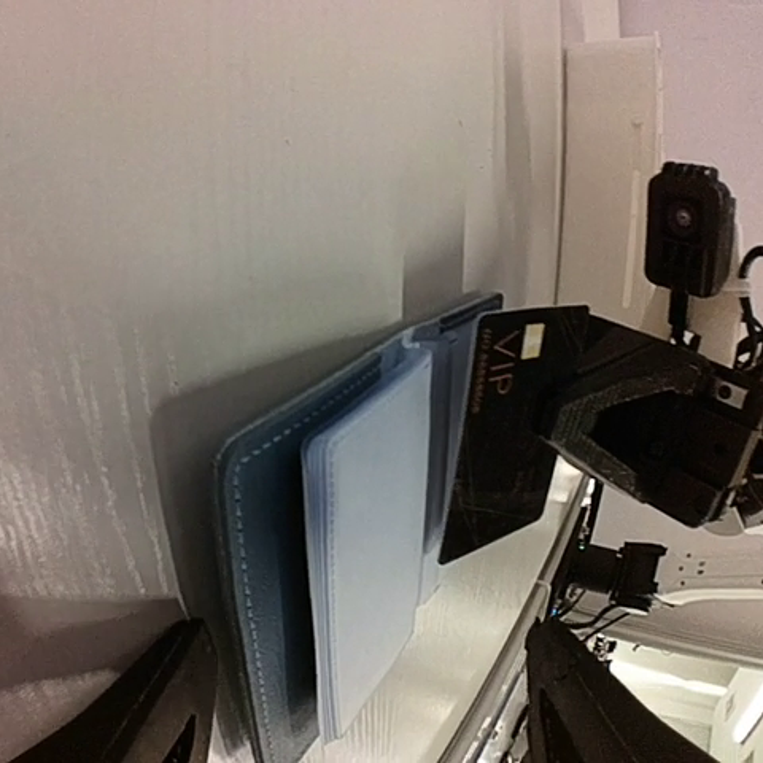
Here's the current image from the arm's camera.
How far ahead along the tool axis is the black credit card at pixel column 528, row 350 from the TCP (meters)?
0.088
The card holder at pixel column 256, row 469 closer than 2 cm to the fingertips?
No.
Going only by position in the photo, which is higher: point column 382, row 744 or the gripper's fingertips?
The gripper's fingertips.
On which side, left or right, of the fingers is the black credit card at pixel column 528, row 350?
right
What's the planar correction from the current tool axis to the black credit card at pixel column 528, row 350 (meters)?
0.050 to the right / 0.024 up
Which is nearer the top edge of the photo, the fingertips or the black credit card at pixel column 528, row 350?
The black credit card at pixel column 528, row 350.
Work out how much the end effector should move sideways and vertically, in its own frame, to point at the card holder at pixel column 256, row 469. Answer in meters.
0.018 to the left / 0.034 up
